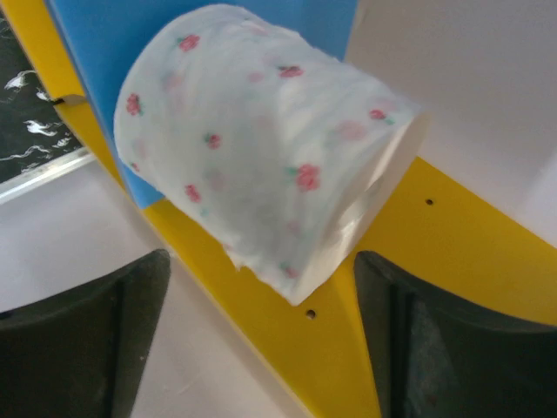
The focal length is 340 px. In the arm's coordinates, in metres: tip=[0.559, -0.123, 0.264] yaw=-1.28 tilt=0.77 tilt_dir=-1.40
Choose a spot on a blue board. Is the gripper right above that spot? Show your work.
Blue board: at (105, 34)
Going straight down, the gripper lands at: (34, 38)
Gap right in the image ≈ 0.003 m
Gap up in the image ≈ 0.056 m
Image right, in the arm's axes = (cos(yaw), sin(yaw)) = (cos(-1.28), sin(-1.28)) = (0.287, -0.958)
Image up, in the arm's axes = (-sin(yaw), cos(yaw)) = (0.958, 0.287)
Move = gap right * image right + gap up * image up = 0.003 * (0.287, -0.958) + 0.056 * (0.958, 0.287) = (0.055, 0.013) m
Target = tip + move = (0.559, -0.123) + (0.055, 0.013) = (0.614, -0.110) m
Distance to move = sqrt(0.055^2 + 0.013^2) = 0.057 m
Lined up (within 0.02 m)? 0.057 >= 0.02, so no
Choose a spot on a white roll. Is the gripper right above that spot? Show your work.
White roll: at (270, 139)
Going straight down, the gripper lands at: (34, 38)
Gap right in the image ≈ 0.016 m
Gap up in the image ≈ 0.049 m, ignoring height (the point only appears below the landing spot because of the viewpoint)
Image right, in the arm's axes = (cos(yaw), sin(yaw)) = (cos(-1.28), sin(-1.28)) = (0.287, -0.958)
Image up, in the arm's axes = (-sin(yaw), cos(yaw)) = (0.958, 0.287)
Move = gap right * image right + gap up * image up = 0.016 * (0.287, -0.958) + 0.049 * (0.958, 0.287) = (0.052, -0.001) m
Target = tip + move = (0.559, -0.123) + (0.052, -0.001) = (0.611, -0.124) m
Distance to move = sqrt(0.052^2 + (-0.001)^2) = 0.052 m
Lined up (within 0.02 m)? 0.052 >= 0.02, so no
